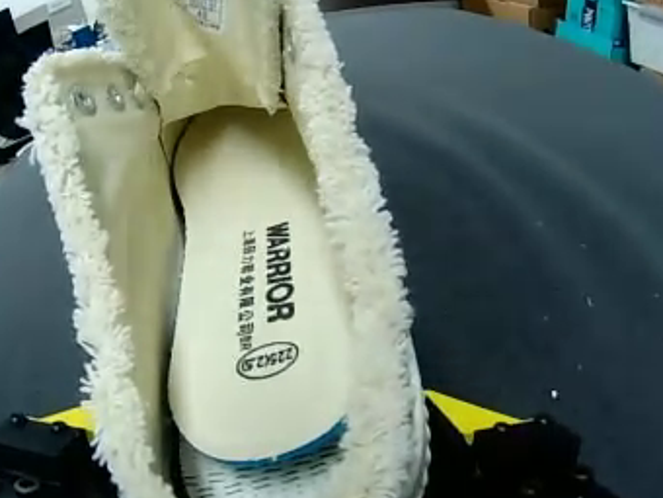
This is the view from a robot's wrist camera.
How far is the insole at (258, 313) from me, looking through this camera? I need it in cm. roughly 9.9 cm
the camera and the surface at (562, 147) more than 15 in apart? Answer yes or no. no
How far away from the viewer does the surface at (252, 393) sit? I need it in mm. roughly 84 mm
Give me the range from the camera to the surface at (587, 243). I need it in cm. roughly 15.6 cm
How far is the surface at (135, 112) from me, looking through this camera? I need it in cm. roughly 11.7 cm
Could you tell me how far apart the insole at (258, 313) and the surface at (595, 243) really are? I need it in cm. roughly 14.9 cm
